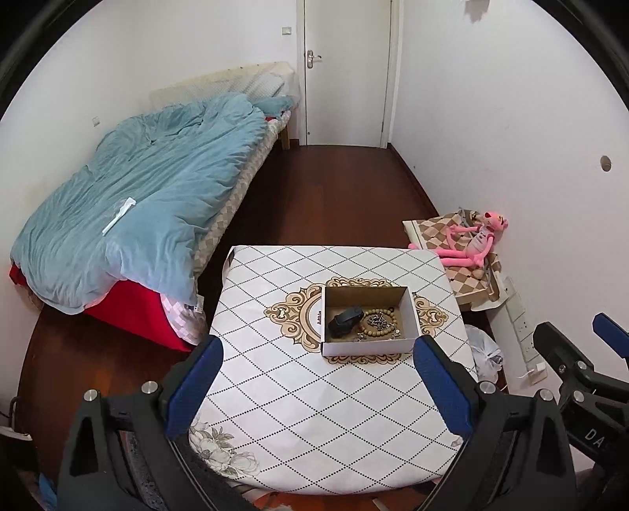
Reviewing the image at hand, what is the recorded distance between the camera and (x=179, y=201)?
57.4 centimetres

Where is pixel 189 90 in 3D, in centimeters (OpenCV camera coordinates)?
(-126.4, -174.9, 166.5)

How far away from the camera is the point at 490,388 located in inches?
2.53

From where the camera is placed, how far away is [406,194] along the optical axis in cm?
173.1

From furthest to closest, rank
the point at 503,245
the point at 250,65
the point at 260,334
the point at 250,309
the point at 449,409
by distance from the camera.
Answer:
the point at 250,65 > the point at 503,245 > the point at 250,309 > the point at 260,334 > the point at 449,409

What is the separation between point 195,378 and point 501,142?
46.40 inches

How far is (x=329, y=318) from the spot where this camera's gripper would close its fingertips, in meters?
0.385

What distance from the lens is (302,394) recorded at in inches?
15.82

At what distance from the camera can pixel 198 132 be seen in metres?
1.221

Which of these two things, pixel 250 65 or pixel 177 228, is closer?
pixel 177 228

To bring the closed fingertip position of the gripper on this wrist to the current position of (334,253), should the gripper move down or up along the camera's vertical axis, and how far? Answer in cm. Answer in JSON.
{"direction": "up", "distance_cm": 7.2}

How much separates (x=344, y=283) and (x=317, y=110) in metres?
2.203

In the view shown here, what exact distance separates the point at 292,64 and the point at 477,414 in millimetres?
2554

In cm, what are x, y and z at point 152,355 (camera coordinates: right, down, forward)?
(-75.4, 40.5, 86.5)

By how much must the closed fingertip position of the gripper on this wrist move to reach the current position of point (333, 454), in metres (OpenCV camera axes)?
(0.029, 0.287, 0.192)

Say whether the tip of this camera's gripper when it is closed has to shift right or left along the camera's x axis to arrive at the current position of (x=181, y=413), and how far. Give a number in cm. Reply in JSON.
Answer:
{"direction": "left", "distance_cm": 4.9}

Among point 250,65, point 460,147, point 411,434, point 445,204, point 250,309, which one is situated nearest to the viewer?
point 411,434

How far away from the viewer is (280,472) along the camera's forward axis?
0.973 feet

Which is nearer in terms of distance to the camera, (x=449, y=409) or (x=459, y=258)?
(x=449, y=409)

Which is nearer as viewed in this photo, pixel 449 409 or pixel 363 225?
pixel 449 409

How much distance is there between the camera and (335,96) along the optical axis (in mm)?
1954

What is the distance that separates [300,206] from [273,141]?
18.93 inches

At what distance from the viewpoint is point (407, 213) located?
156.1 cm

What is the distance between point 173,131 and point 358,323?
188.1cm

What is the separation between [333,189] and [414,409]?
63.36 inches

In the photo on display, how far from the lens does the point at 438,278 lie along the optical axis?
58.2 cm

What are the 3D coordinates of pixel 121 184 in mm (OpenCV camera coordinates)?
(-868, -367, 766)
